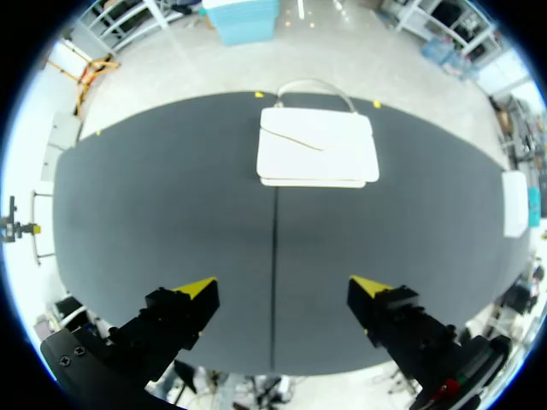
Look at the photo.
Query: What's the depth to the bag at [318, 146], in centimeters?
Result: 26.3
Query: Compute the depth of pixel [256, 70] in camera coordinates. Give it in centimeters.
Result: 34.1
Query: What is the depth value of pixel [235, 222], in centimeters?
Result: 32.8
